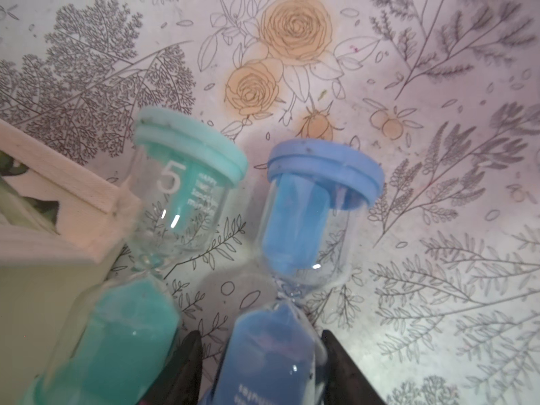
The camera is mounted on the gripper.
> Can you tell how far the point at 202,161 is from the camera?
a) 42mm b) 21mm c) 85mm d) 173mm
c
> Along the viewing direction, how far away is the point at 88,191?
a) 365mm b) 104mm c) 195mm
b
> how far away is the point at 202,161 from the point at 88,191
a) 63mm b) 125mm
a
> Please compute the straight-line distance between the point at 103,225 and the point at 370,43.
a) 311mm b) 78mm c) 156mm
c
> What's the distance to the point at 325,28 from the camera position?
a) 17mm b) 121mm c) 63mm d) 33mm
b
